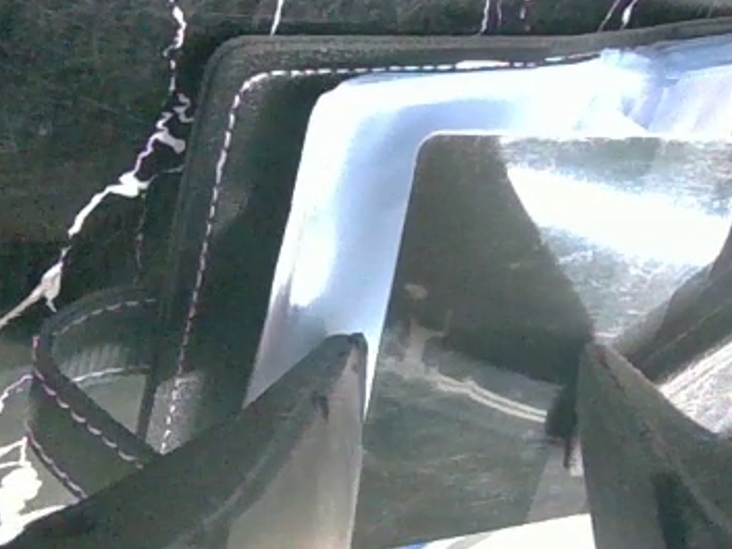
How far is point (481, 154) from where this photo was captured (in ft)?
0.39

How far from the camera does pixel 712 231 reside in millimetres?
142

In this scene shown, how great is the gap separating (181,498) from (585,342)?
0.256 feet

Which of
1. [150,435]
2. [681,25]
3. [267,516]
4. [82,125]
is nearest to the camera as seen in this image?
[267,516]

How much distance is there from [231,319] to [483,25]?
6.0 cm

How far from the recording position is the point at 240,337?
0.14 m

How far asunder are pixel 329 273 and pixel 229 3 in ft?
0.14

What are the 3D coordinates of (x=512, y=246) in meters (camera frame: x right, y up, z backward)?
(0.021, 0.004, -0.126)

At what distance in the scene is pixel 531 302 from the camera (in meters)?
0.13

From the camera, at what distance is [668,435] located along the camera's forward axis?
9.5 cm

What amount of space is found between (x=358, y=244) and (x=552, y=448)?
49mm

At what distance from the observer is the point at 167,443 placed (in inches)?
5.60

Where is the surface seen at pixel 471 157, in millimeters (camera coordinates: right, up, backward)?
(14, 16, -119)

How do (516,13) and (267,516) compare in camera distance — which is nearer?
(267,516)

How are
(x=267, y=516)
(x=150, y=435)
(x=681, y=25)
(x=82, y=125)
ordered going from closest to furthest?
(x=267, y=516) < (x=82, y=125) < (x=150, y=435) < (x=681, y=25)

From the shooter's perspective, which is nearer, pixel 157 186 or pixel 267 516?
pixel 267 516

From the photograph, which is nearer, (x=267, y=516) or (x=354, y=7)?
(x=267, y=516)

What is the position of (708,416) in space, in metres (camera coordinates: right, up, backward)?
(0.060, -0.025, -0.151)

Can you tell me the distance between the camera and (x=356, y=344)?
0.14 meters

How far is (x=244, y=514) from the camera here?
0.08 m

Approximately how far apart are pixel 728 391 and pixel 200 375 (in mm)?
87

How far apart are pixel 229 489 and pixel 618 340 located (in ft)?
0.27

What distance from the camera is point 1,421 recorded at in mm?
151
